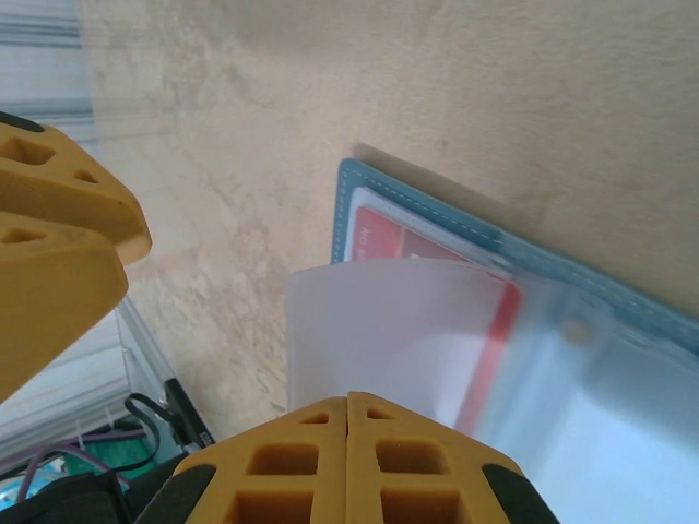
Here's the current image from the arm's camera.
the spot at (464, 48) depth value	10.0 cm.
estimated depth of the spot at (116, 501)	32.6 cm.
camera proximity the spot at (600, 285) vs the spot at (208, 39)	The spot at (600, 285).
